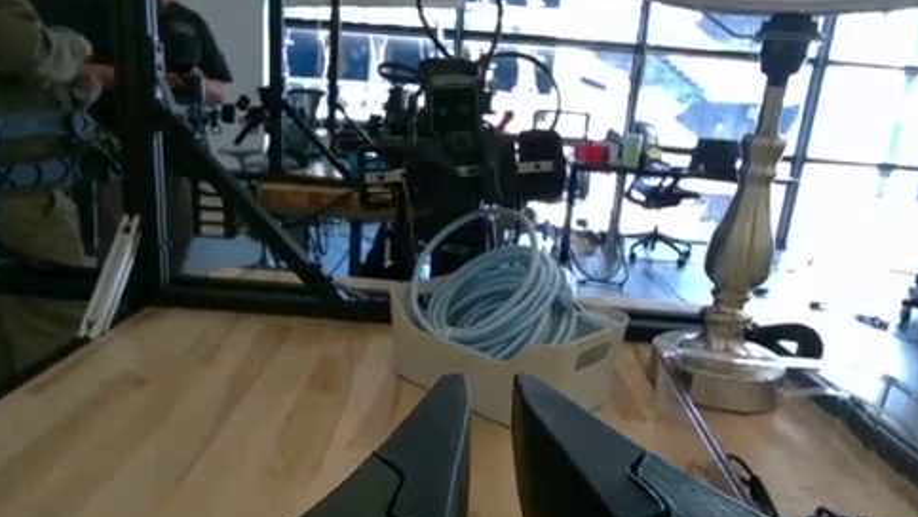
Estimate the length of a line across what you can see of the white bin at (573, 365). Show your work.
Actual size ≈ 19.9 cm
Edges: (394, 348), (613, 373)
Size in pixels = sqrt((613 - 394)^2 + (373 - 348)^2) = 220 px
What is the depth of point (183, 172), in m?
0.74
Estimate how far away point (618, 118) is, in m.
3.97
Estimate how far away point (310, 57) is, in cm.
378.4
